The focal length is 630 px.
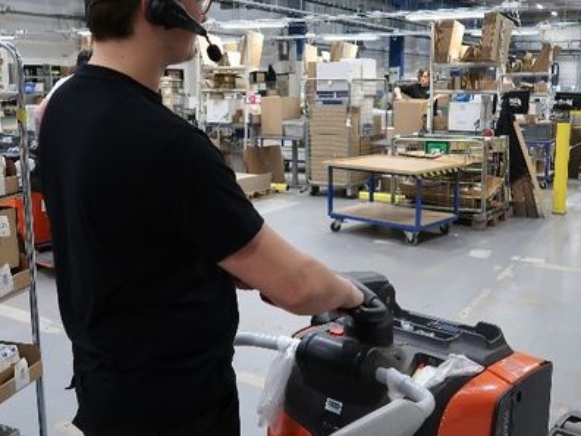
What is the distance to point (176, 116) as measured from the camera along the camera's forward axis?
113cm

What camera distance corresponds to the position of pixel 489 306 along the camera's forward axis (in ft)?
15.1

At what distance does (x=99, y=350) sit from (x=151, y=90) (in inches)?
19.7

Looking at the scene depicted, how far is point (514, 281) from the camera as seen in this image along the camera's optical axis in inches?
203

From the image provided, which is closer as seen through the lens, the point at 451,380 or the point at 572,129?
the point at 451,380

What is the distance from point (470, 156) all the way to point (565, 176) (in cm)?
159

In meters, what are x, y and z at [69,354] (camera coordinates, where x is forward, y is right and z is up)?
(3.90, -1.31, -0.81)

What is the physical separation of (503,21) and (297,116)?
384 cm

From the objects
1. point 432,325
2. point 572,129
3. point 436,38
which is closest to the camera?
point 432,325

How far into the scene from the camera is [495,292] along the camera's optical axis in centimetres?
487

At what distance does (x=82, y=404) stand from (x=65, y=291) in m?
0.23

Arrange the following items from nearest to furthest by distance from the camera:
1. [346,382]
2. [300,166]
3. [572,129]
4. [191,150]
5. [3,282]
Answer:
1. [191,150]
2. [346,382]
3. [3,282]
4. [572,129]
5. [300,166]

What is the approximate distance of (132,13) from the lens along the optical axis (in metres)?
1.15

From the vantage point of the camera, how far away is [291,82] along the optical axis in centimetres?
1193

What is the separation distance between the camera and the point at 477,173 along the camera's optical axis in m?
7.40

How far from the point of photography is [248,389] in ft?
11.0

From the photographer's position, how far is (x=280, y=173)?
10377 millimetres

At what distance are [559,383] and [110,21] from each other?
10.2 ft

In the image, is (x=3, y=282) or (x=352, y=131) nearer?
(x=3, y=282)

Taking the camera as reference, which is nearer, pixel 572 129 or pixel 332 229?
pixel 332 229

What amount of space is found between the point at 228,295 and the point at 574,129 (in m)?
10.3

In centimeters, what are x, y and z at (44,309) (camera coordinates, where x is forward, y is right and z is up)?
(477, -179, -66)

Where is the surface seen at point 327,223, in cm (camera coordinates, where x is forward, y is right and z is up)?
(742, 44, -7)
